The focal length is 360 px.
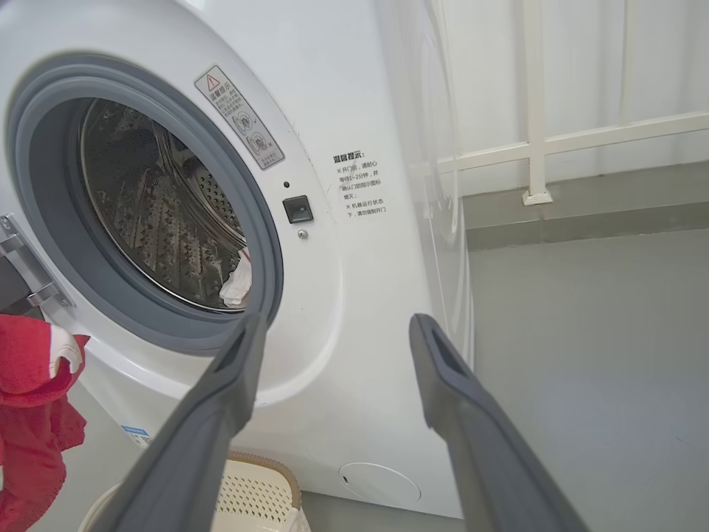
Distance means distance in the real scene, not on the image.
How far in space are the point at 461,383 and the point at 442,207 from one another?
28.8 cm

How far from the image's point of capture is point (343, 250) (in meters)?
0.268

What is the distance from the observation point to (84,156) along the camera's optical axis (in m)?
0.404

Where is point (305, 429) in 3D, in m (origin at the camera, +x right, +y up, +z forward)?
(-0.056, -0.187, 0.410)

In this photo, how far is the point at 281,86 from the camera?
0.216m

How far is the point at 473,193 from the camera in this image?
1.005m

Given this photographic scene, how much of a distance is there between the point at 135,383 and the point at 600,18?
105.2cm

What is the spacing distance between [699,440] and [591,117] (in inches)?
26.09

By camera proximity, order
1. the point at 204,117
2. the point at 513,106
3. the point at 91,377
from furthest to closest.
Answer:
the point at 513,106
the point at 91,377
the point at 204,117

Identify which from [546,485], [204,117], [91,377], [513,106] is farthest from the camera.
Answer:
[513,106]

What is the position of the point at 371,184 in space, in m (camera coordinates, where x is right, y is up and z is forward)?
(0.010, 0.052, 0.235)

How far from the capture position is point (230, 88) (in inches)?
9.53

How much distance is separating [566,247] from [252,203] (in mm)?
806

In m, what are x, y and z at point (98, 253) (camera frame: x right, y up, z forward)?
(-0.331, 0.017, 0.441)

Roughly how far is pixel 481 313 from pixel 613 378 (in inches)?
9.60

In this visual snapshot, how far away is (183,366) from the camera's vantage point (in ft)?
1.462

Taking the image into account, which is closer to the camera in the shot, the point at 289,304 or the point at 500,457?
the point at 500,457

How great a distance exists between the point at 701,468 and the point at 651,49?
76.0cm

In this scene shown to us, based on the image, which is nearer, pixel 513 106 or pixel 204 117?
pixel 204 117

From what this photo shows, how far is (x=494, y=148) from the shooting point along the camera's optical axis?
894 mm

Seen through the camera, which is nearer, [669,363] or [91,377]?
[91,377]

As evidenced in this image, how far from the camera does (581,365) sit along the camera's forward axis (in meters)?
0.605

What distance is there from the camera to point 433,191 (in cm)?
29.5
